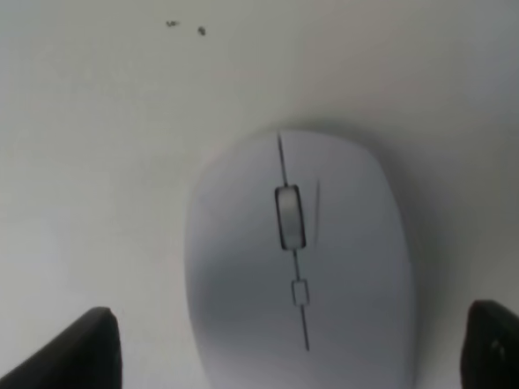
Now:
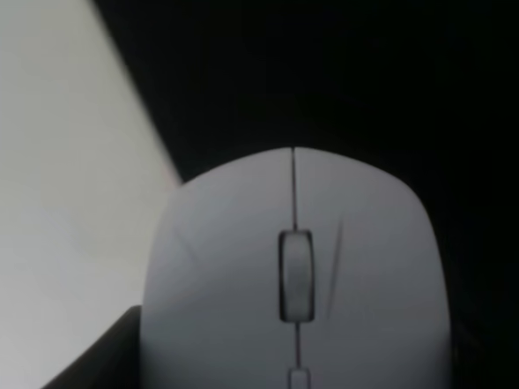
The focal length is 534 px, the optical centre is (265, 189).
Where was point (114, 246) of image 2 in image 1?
out of view
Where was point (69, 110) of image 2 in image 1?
out of view
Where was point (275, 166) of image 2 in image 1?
moved
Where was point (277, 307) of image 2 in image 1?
moved
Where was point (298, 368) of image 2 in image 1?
moved
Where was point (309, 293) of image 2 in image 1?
moved
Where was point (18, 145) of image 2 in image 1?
out of view
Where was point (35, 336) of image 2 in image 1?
out of view
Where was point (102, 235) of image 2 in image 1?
out of view
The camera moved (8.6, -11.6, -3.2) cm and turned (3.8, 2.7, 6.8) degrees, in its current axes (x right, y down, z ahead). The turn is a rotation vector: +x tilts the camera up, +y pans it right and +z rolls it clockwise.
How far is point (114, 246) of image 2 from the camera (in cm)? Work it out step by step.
In image 1: out of view, so can't triangulate
Depth ≈ 18.8 cm
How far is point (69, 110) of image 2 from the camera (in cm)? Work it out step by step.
In image 1: out of view, so can't triangulate
Depth ≈ 18.5 cm
